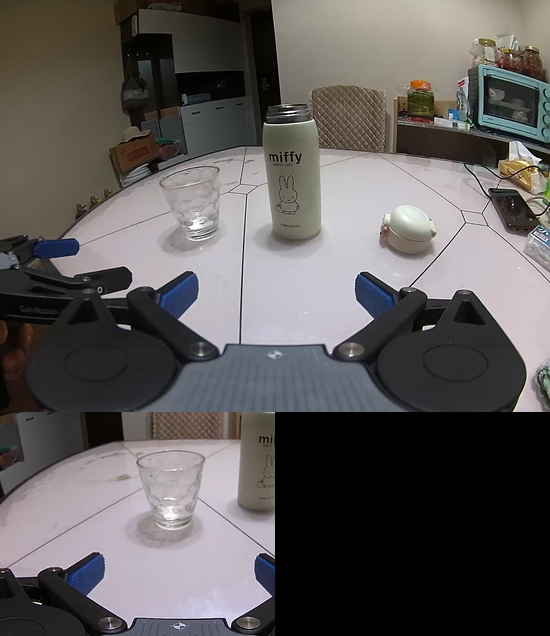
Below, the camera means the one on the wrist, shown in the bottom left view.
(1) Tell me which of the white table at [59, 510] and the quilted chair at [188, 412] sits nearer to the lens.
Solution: The white table is the nearer one.
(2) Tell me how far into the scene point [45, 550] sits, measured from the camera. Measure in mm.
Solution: About 307 mm from the camera.
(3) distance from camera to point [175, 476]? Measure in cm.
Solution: Roughly 25.4 cm.
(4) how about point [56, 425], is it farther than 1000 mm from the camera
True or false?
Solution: True
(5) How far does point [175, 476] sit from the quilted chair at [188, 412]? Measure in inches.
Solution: Straight line: 47.2 in.
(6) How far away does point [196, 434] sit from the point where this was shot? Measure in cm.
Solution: Estimated at 131.1 cm.
